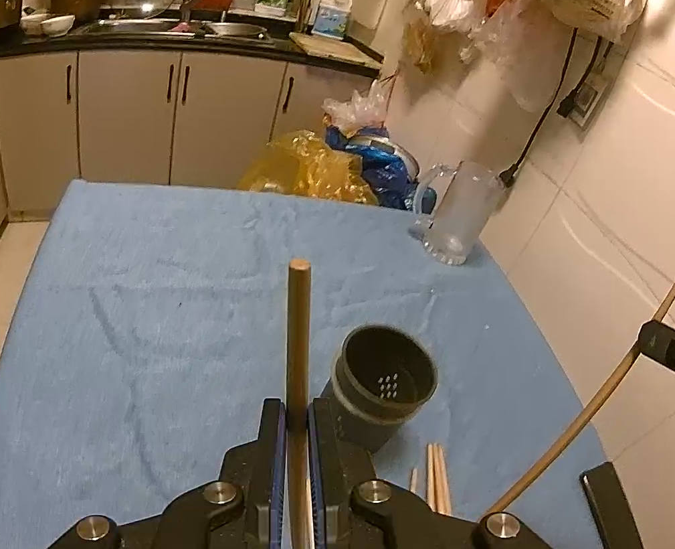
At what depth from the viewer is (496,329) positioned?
55.5 cm

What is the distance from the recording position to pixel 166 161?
1.43 meters

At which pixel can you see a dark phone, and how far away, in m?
(613,521), 0.344 m

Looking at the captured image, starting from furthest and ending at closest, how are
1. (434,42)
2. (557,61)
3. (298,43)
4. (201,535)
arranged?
(298,43), (434,42), (557,61), (201,535)

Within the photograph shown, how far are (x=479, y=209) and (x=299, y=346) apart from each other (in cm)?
54.2

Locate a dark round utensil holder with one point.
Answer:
(384, 384)

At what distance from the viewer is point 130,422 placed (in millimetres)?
298

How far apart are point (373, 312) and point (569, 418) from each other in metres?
0.31

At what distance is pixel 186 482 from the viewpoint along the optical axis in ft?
0.91

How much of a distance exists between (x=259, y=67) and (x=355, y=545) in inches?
57.71

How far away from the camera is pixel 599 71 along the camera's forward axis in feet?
1.89

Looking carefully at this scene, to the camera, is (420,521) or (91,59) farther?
(91,59)

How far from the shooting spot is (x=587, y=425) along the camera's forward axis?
465mm

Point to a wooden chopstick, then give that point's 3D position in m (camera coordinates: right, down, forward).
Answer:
[299, 327], at (-0.010, 0.014, 0.107)

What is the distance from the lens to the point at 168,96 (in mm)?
1253

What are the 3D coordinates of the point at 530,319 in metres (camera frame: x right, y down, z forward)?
(0.312, 0.067, 0.606)

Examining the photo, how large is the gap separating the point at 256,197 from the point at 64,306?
1.100ft

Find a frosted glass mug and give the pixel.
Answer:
[458, 213]

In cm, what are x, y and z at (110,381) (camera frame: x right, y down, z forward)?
(-20.2, 9.4, 31.8)

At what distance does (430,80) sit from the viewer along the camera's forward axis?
3.609ft

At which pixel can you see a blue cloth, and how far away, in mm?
(167,287), 424 mm

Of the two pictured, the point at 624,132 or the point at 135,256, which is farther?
the point at 624,132
